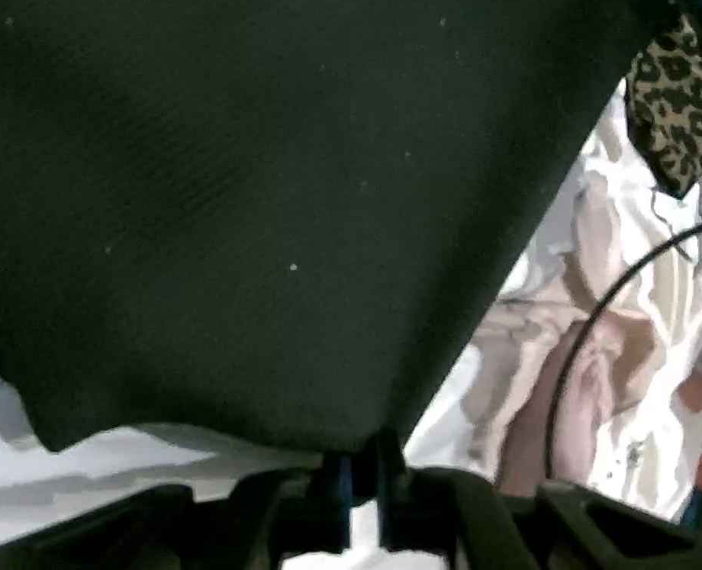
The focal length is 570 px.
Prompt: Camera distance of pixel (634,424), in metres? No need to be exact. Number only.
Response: 0.36

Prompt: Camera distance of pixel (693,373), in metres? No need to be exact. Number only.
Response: 0.44

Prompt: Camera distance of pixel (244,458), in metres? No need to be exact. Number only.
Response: 0.16

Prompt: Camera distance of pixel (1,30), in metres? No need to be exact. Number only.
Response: 0.09

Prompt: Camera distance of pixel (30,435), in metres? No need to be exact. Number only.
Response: 0.12

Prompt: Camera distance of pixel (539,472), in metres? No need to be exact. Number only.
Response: 0.27

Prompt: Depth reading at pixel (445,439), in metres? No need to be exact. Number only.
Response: 0.23

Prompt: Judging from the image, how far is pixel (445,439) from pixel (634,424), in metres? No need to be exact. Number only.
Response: 0.22

